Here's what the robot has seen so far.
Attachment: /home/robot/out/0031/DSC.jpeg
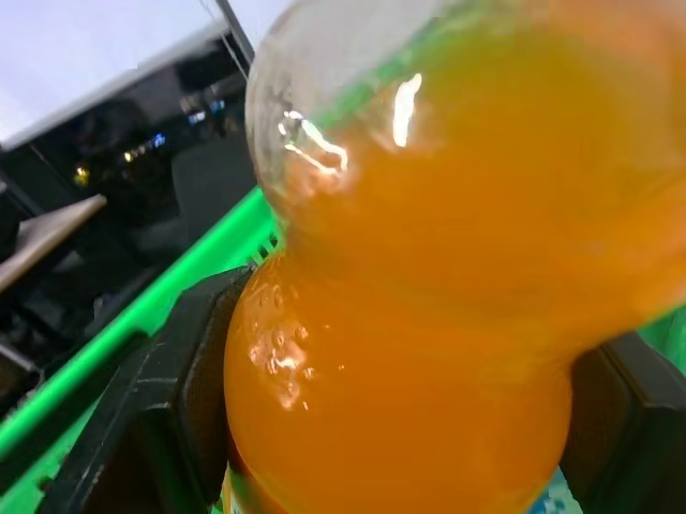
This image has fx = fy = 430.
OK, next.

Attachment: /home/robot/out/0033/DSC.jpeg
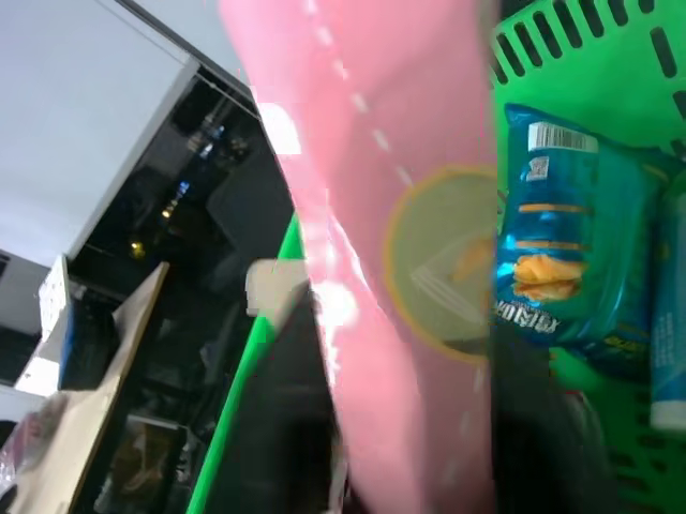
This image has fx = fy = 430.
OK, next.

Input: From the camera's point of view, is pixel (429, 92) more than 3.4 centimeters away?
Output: yes
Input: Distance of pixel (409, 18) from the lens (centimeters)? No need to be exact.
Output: Somewhere near 5 centimeters.
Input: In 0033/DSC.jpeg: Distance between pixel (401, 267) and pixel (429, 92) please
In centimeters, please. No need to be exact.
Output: Looks like 2 centimeters.
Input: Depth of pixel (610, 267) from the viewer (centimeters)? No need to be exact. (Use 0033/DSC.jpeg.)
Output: Roughly 18 centimeters.
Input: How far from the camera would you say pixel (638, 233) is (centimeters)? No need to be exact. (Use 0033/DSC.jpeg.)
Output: It's 18 centimeters away.
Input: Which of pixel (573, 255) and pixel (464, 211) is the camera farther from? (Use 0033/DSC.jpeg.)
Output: Pixel (573, 255), by depth.
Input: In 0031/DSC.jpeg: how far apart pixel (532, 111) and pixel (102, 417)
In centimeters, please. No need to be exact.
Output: They're about 7 centimeters apart.
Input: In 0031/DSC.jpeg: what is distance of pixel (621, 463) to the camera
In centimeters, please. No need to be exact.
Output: Around 6 centimeters.
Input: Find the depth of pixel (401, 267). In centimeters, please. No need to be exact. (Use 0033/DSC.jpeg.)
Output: Its depth is about 5 centimeters.
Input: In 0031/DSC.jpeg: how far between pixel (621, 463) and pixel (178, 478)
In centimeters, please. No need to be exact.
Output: Somewhere around 7 centimeters.
